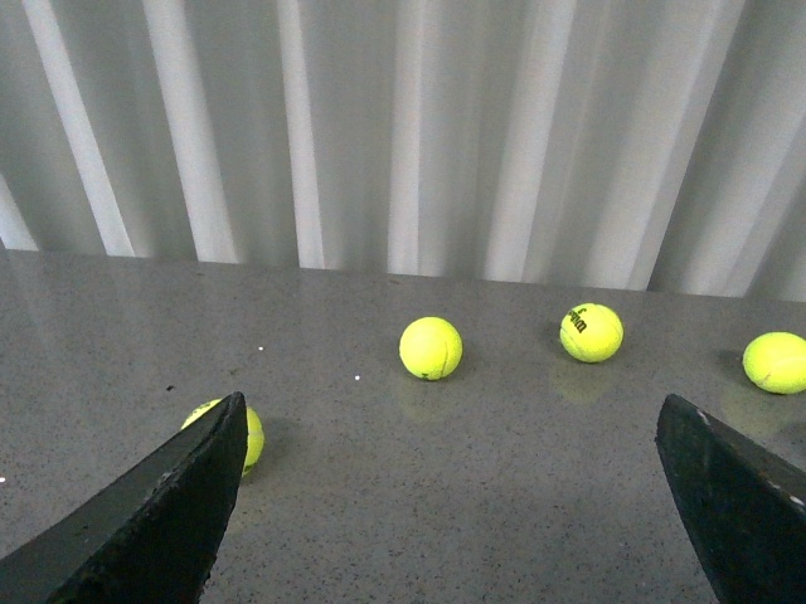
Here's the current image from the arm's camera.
Operator: How far does the hand need to go straight ahead to be even with the ball at (430, 340), in inches? Leave out the unit.
Robot: 14.1
